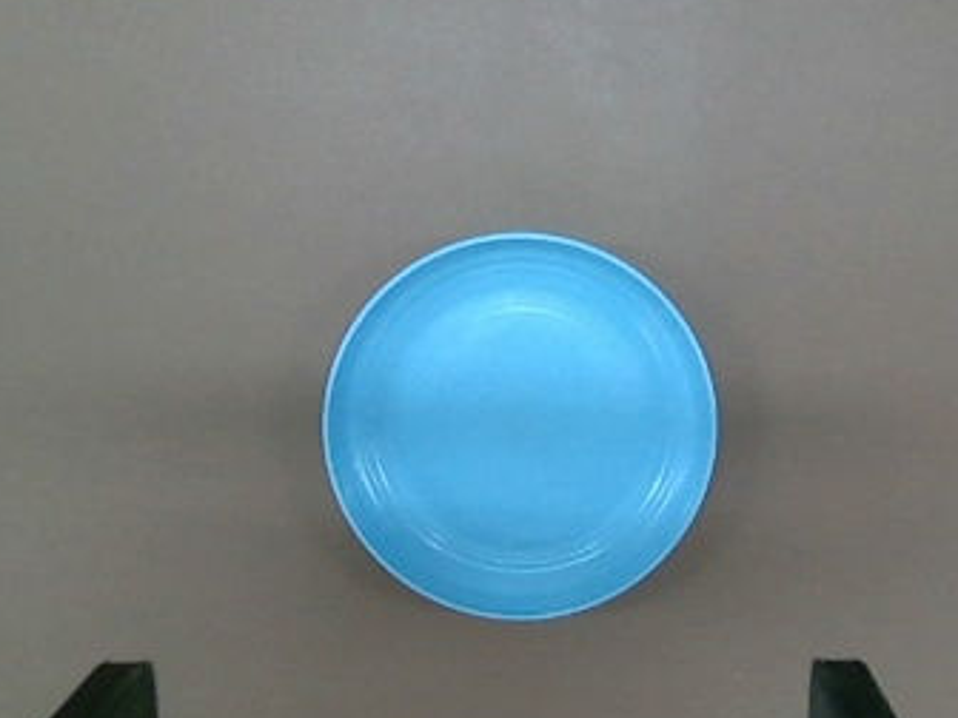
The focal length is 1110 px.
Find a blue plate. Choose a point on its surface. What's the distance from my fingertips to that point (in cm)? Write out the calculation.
Where the fingertips would meet: at (486, 683), depth ~ 16.4 cm
Blue plate: at (520, 394), depth ~ 57.2 cm
Forward = object depth - fingertip depth = 57.2 - 16.4 = 40.8 cm
Right of the fingertips ~ -0.8 cm
Down from the fingertips ~ 0.4 cm
Total distance = sqrt(forward**2 + right**2 + down**2) = sqrt(40.8**2 + (-0.8)**2 + 0.4**2) = 40.8 cm
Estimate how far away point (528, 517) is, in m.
0.575
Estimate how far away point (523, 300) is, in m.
0.569
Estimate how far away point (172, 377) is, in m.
0.573
